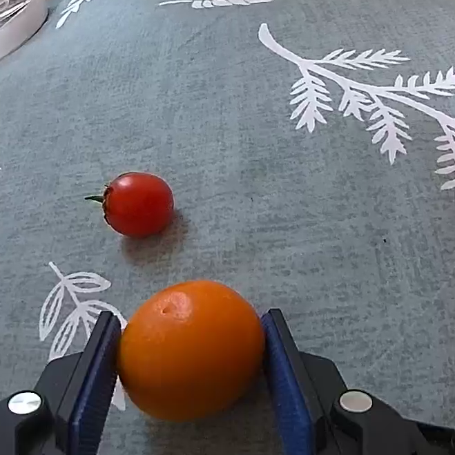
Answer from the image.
In this picture, how far from the camera is the tomato seen at [138, 204], in centimetres? Answer in a sentence. -> The picture puts the tomato seen at [138, 204] at a depth of 16.3 cm.
How wide is the tomato seen at [138, 204] where the fingers would close on it, in centimetres? Tell me briefly. -> The tomato seen at [138, 204] has a width of 2.8 cm.
the orange seen at [192, 348], width
Measure in centimetres. Answer in a sentence. -> The width across the orange seen at [192, 348] works out to 3.8 cm.
